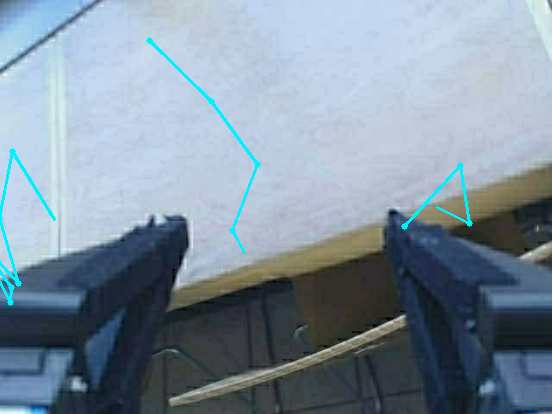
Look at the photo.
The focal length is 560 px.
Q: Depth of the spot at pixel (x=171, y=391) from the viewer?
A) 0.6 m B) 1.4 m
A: B
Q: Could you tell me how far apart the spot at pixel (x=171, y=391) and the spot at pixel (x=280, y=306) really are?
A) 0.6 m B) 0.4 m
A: B
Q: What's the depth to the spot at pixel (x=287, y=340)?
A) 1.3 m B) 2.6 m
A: A
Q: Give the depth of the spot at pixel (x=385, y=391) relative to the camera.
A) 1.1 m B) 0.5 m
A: A
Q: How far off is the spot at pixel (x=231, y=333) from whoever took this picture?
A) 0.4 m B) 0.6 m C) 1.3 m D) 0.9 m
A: C
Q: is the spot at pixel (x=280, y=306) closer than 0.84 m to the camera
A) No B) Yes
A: A
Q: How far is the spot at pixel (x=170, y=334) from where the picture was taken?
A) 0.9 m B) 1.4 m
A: B
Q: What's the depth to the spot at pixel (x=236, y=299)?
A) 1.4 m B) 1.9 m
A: A
